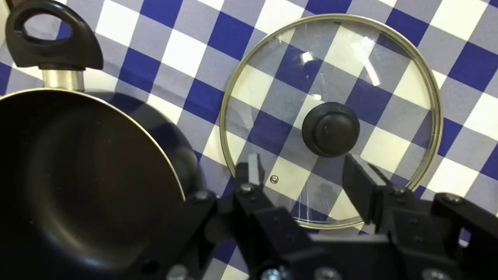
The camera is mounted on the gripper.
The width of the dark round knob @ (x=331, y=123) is 0.058 metres.
